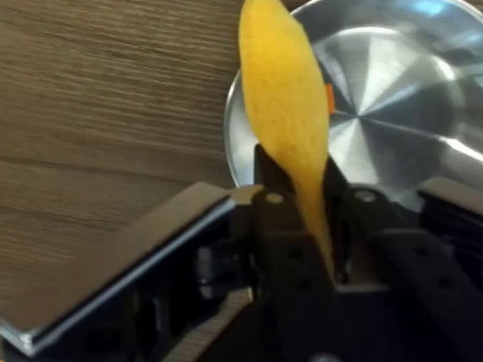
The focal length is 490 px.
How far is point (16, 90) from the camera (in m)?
0.277
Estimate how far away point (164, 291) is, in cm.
10.0
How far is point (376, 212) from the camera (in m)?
0.122
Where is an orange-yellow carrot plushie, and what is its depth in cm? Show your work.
Location: (281, 77)
Edge pixels: (256, 134), (328, 122)
Size in pixels = √((328 − 256)² + (134 − 122)²) = 73 px
True size ≈ 2.4 cm
Distance = focal length × true size / size in pixels = 490 × 2.4 / 73 = 16.1 cm
